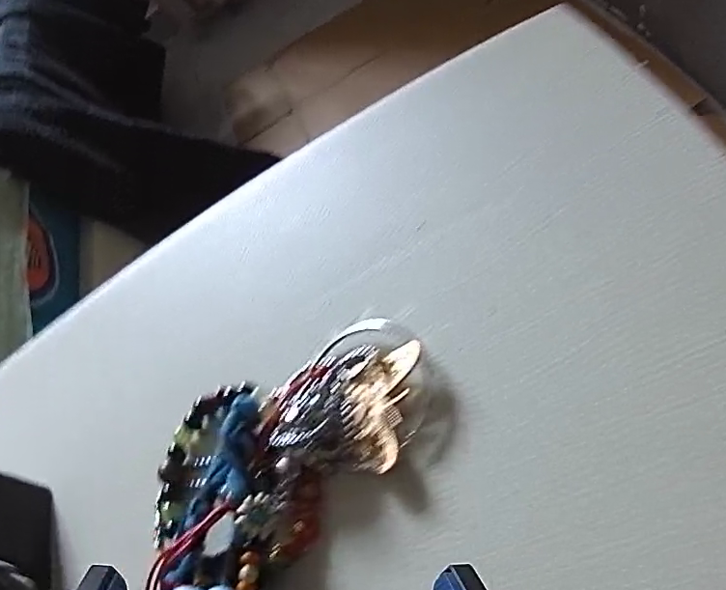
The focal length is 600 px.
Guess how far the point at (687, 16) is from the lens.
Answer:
Its depth is about 63.3 centimeters.
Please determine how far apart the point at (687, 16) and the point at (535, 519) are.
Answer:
Looks like 75.5 centimeters.
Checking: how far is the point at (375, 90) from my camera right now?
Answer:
Around 98.9 centimeters.
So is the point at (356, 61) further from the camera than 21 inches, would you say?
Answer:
yes
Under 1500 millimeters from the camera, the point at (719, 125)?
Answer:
yes
